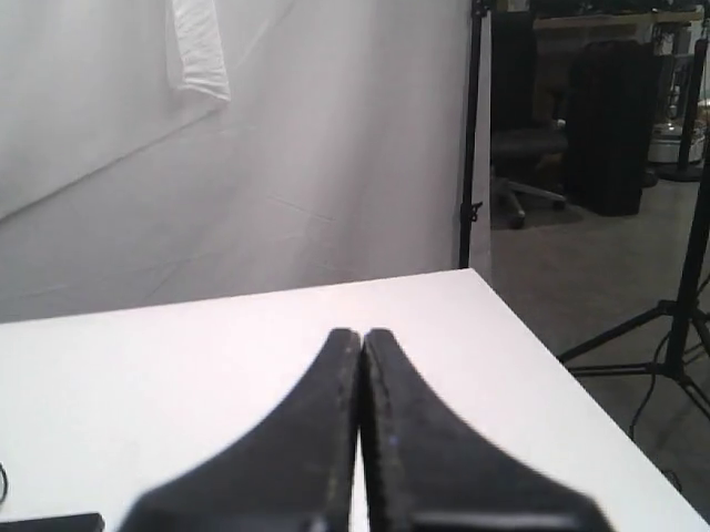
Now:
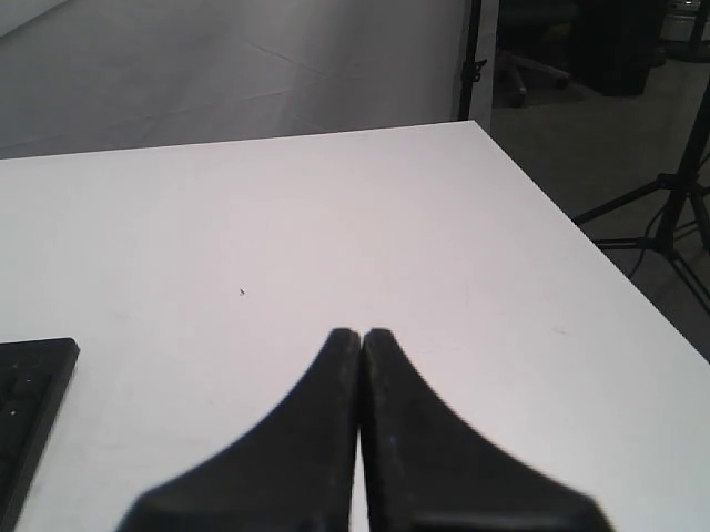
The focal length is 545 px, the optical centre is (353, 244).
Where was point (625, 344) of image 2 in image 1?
[624, 512]
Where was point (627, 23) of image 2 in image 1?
[614, 151]
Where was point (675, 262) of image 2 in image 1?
[687, 387]
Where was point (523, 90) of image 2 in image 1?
[521, 213]
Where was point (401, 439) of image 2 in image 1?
on the gripper
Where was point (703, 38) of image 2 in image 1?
[690, 159]
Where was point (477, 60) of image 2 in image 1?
[473, 203]
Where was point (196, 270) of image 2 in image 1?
[215, 438]
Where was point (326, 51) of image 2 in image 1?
[334, 199]
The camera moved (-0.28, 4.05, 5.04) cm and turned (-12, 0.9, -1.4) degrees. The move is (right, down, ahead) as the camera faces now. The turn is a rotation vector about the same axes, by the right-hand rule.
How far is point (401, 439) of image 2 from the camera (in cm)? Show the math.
Same point in image 1: it moves with the camera, so can't triangulate
Depth ≈ 7.2 cm
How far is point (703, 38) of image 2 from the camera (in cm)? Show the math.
Same point in image 1: (690, 159)
Lens distortion: small
Corrected for the turn = (690, 159) rotated by (12, -0.9, 1.4) degrees = (700, 47)
Shift in y = 47 - 38 = 9 px, too small to triangulate
Depth ≈ 421.3 cm
